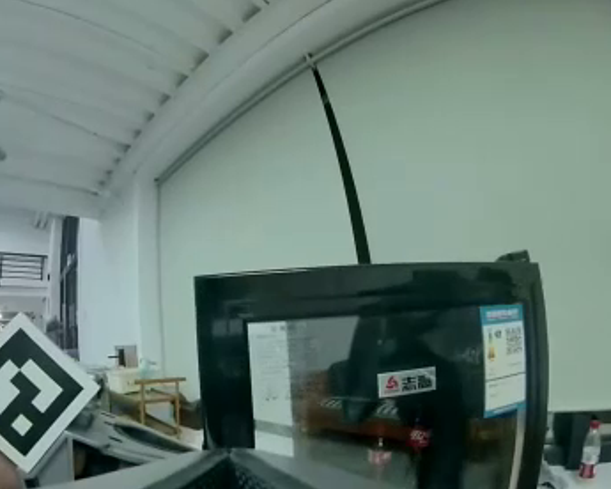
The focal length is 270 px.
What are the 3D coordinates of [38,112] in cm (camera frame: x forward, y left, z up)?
(143.6, 195.9, 121.3)

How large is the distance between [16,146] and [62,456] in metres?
2.97

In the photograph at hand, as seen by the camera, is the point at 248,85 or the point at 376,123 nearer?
the point at 376,123

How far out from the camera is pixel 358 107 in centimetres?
143.2

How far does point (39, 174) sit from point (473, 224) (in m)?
3.45

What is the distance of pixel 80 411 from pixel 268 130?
1811mm

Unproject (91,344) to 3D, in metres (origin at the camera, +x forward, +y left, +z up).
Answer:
(2.333, 2.500, -1.090)

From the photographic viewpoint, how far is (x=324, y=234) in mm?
1360

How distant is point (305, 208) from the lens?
1453 millimetres

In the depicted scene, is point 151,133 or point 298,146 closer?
point 298,146

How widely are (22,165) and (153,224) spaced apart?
5.024 ft

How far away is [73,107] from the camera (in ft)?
5.18

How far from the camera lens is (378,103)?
4.522 ft

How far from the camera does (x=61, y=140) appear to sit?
1767 millimetres

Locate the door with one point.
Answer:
(378, 381)

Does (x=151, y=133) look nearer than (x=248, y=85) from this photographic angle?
No

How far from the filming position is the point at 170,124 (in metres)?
1.88

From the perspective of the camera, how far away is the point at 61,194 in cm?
220.2
